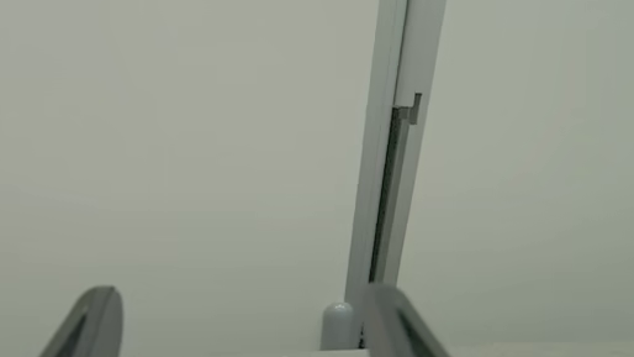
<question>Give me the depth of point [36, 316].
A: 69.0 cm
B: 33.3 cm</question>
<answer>A</answer>
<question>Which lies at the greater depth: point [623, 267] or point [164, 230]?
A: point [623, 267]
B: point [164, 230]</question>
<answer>A</answer>
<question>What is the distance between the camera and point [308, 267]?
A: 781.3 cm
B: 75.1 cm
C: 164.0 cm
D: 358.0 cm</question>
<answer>B</answer>
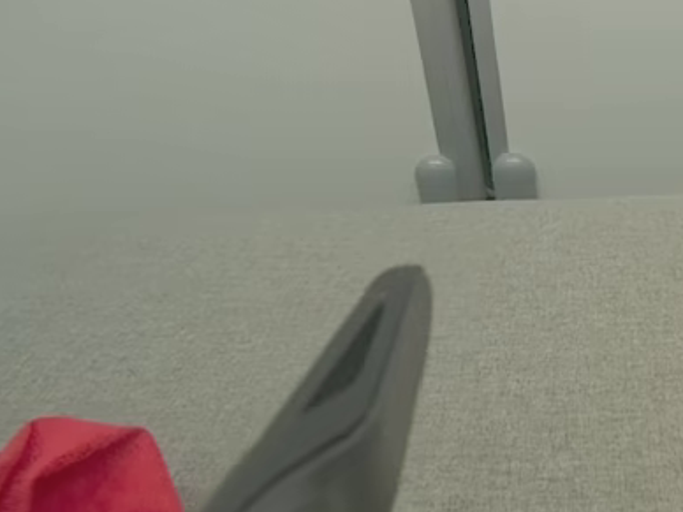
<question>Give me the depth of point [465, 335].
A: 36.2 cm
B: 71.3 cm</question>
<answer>A</answer>
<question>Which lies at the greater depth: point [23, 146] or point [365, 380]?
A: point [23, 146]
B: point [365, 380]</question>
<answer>A</answer>
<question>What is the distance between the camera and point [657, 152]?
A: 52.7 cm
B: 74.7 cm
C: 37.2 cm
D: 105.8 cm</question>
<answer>B</answer>
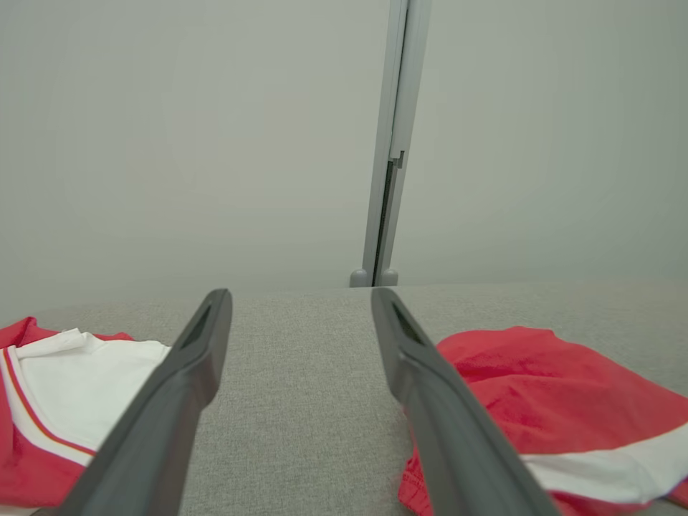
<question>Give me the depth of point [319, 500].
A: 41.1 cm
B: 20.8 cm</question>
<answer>B</answer>
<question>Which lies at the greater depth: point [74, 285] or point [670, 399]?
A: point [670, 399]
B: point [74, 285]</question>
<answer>B</answer>
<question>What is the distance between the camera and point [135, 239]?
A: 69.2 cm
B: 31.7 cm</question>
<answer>A</answer>
